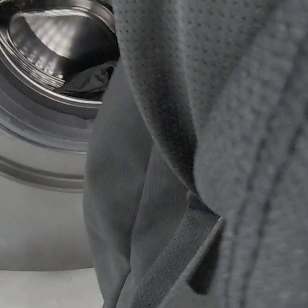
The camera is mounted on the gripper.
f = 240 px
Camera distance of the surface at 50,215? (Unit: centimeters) 35.5 cm
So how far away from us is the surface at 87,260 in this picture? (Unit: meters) 0.453 m
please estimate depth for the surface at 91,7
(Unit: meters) 0.440 m
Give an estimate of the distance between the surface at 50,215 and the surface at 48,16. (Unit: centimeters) 36.6 cm
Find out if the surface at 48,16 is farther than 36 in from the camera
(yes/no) No
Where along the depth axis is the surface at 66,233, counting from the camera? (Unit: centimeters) 38.7 cm
